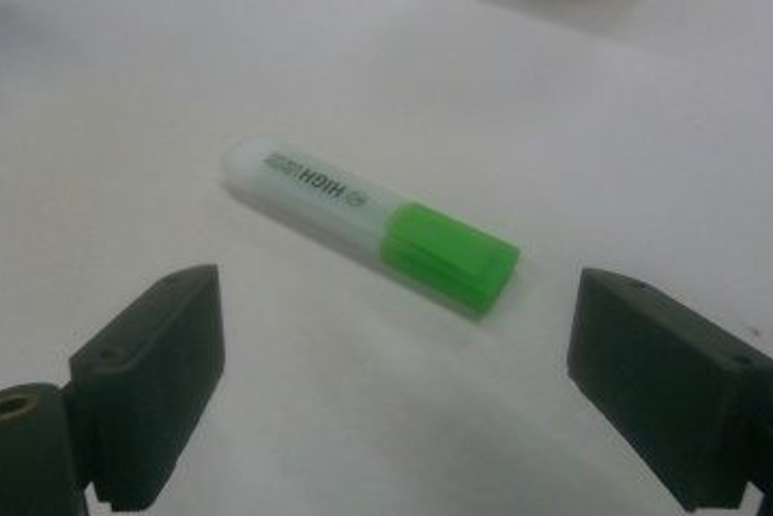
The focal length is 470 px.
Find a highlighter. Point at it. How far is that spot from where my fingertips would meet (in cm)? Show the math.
Where the fingertips would meet: at (390, 285), depth: about 11.2 cm
Highlighter: at (372, 226), depth: about 16.5 cm
Ahead = object depth - fingertip depth = 16.5 - 11.2 = 5.3 cm
Right of the fingertips: about -0.2 cm
Down from the fingertips: about -1.7 cm
Straight-line distance = sqrt(ahead^2 + right^2 + down^2) = sqrt(5.3^2 + (-0.2)^2 + (-1.7)^2) = 5.6 cm
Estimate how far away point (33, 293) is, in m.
0.18
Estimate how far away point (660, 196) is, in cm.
17.4
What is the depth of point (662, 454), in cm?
7.4
